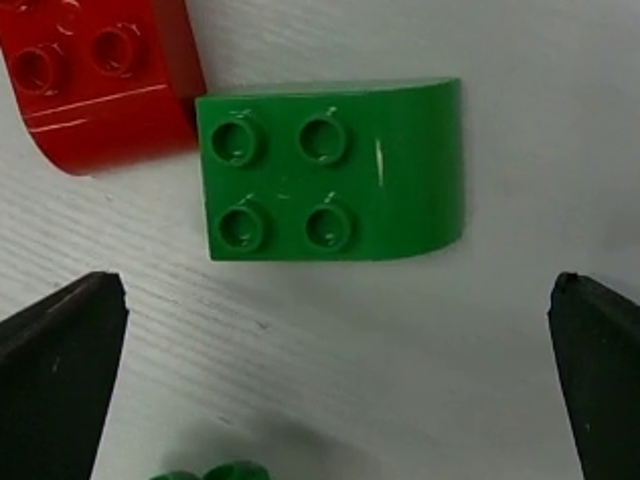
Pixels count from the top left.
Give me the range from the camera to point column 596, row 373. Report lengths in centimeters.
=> Looks like 12.4 cm.
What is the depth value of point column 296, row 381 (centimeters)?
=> Roughly 17.8 cm.
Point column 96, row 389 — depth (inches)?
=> Roughly 5.5 in.
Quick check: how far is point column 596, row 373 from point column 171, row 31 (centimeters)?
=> They're about 9.5 cm apart.
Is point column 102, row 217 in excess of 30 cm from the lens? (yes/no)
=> No
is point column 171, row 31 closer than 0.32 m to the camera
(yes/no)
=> Yes
